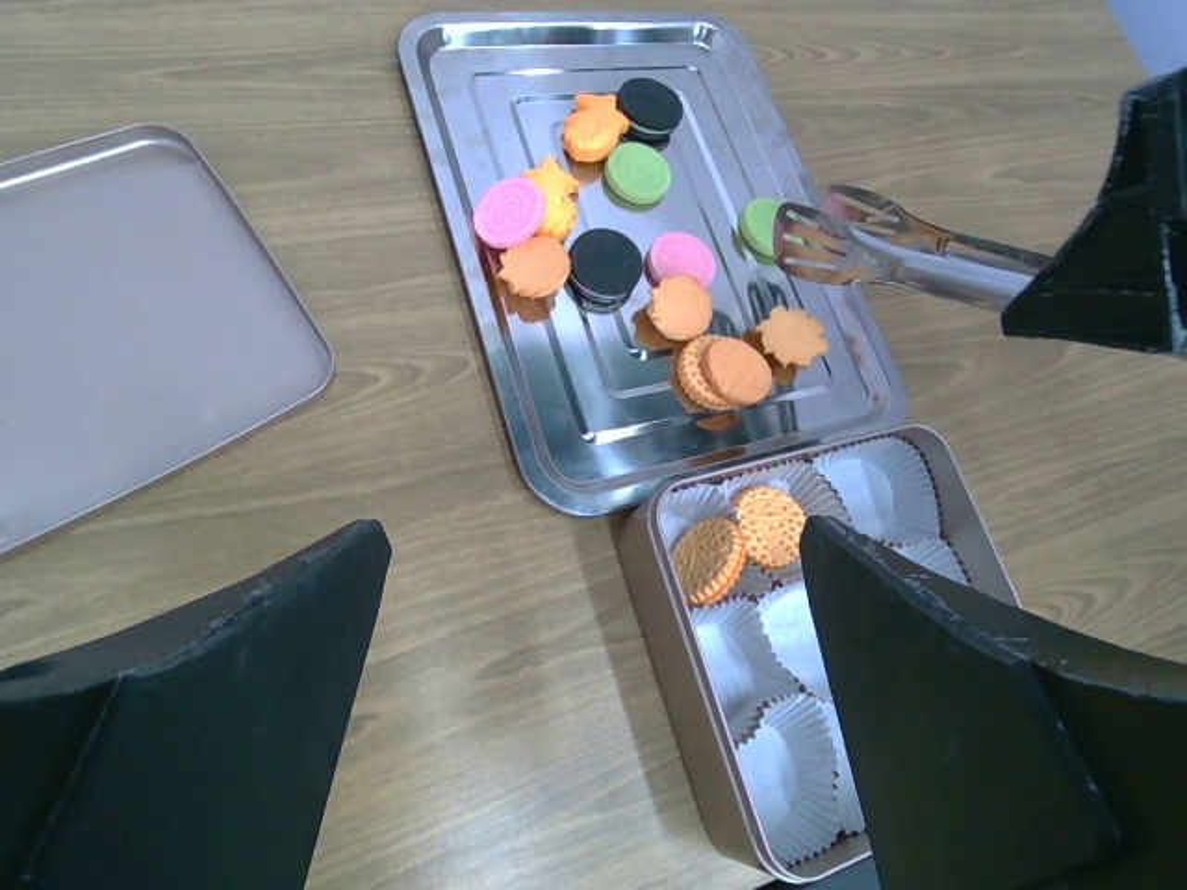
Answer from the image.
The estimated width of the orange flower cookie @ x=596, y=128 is 0.036 meters.
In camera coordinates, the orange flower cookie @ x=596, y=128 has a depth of 0.465 meters.
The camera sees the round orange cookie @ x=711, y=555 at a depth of 0.366 meters.
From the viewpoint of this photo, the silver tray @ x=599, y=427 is 0.412 meters away.
